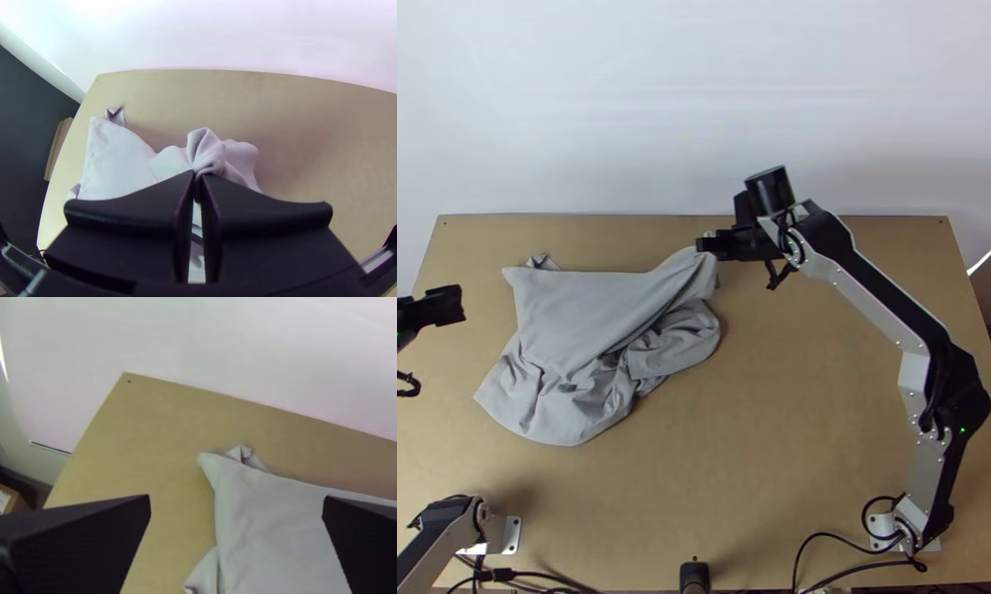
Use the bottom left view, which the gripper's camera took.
Input: the depth at the spot at (x=13, y=404)?
A: 78 centimetres
B: 49 centimetres
C: 30 centimetres
Output: A: 78 centimetres
Input: From where this photo was taken, how far away is the t-shirt at (x=281, y=534)?
A: 27 centimetres
B: 18 centimetres
C: 12 centimetres
D: 39 centimetres
Output: D: 39 centimetres
Input: From the camera's viewpoint, is the spot at (x=63, y=393) closer in than the spot at (x=380, y=494)?
A: Yes
B: No
Output: B: No
Input: Need depth of the spot at (x=55, y=336) from the camera.
A: 55 centimetres
B: 16 centimetres
C: 30 centimetres
Output: A: 55 centimetres
Input: Depth of the spot at (x=34, y=351) minus depth of the spot at (x=261, y=571)?
A: 15 centimetres
B: 10 centimetres
C: 24 centimetres
Output: C: 24 centimetres
